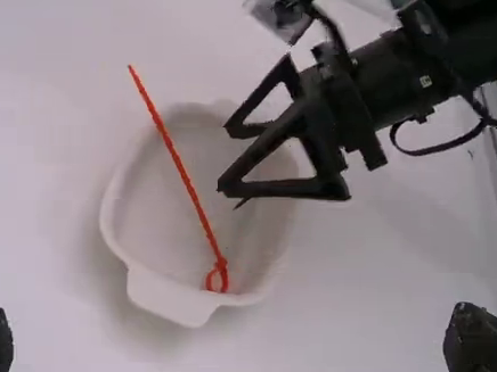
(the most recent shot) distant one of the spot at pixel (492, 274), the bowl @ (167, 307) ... spot at pixel (492, 274)
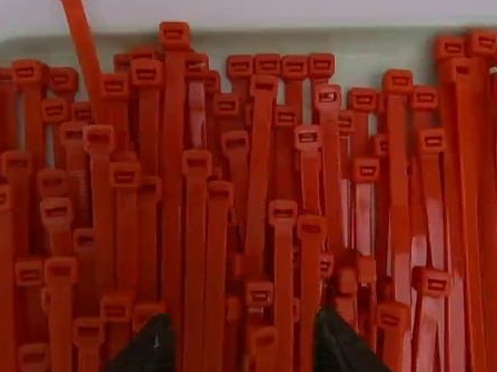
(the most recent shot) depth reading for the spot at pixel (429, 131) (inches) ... 5.5
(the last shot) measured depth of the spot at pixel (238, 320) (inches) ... 5.4
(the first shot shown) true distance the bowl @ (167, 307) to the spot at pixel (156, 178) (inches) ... 5.6
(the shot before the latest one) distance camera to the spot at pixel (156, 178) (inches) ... 15.6
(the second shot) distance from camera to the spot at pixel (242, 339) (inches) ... 5.4
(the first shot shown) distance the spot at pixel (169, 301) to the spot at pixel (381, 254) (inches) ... 9.6
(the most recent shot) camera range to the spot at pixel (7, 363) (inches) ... 5.1
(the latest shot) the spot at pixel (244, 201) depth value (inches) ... 5.7
